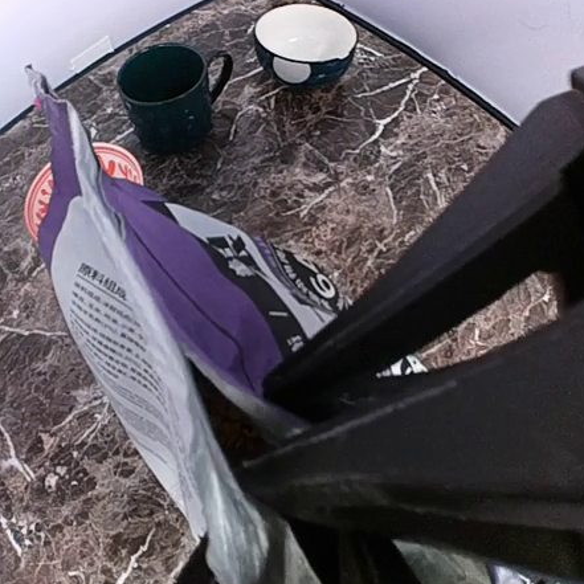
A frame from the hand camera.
the dark green mug at x=164, y=81 lateral side vs the fingertips ... left
the dark green mug at x=164, y=81 range from camera ... 432 millimetres
required vertical TCP shift to the dark green mug at x=164, y=81, wrist frame ... 102 millimetres up
